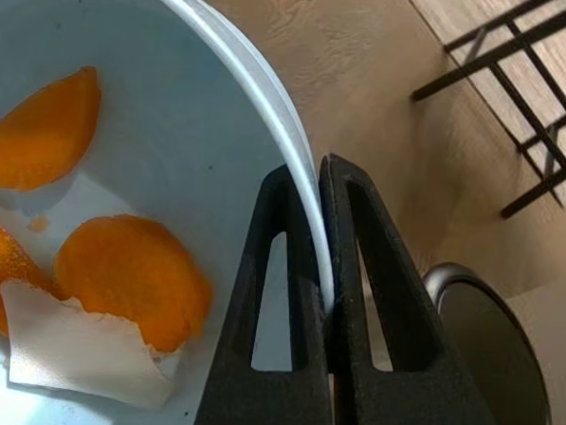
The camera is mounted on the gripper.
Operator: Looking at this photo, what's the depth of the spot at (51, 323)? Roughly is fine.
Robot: 15cm
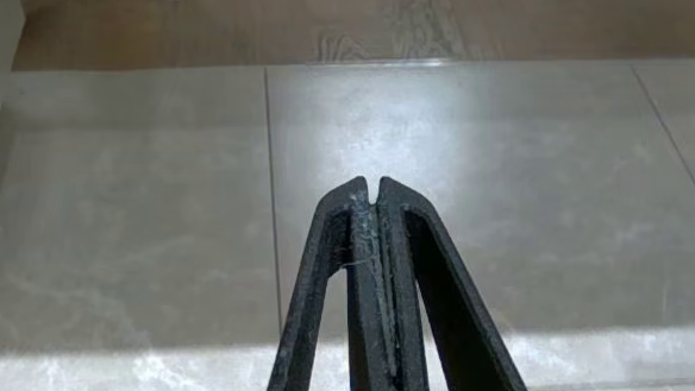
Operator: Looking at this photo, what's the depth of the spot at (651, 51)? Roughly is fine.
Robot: 140cm
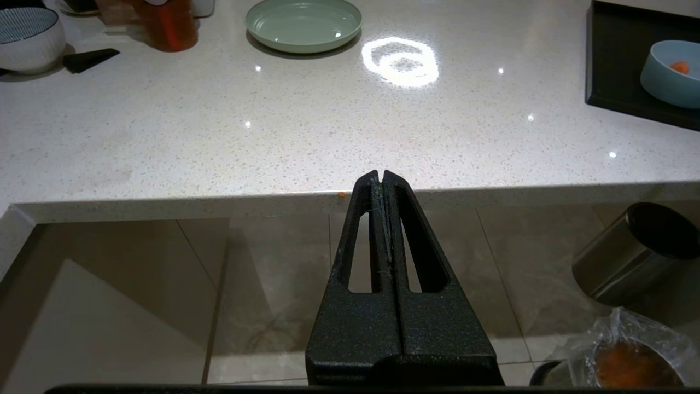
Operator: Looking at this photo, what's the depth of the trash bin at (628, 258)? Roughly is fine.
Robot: 108cm
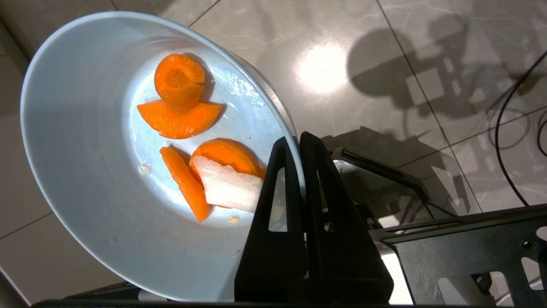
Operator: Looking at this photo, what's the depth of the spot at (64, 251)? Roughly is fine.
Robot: 77cm
